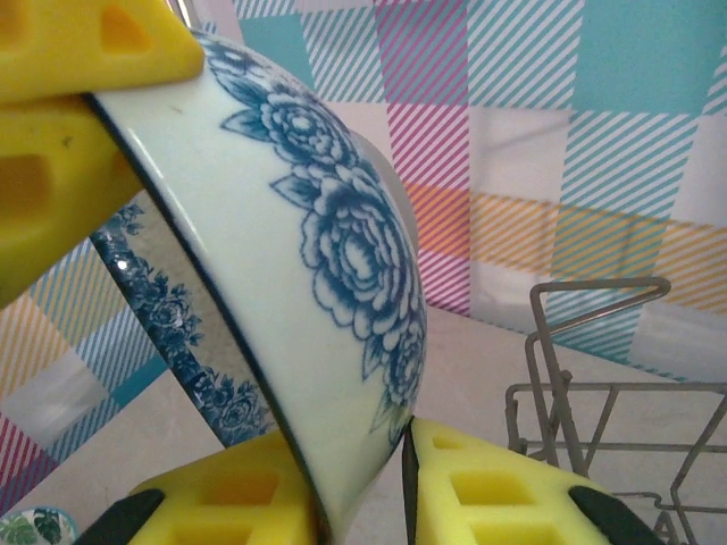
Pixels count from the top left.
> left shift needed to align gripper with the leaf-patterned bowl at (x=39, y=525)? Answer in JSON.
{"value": true}
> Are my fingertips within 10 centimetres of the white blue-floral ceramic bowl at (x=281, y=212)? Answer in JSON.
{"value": true}
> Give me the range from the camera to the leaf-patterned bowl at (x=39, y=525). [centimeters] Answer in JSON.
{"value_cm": 37.7}
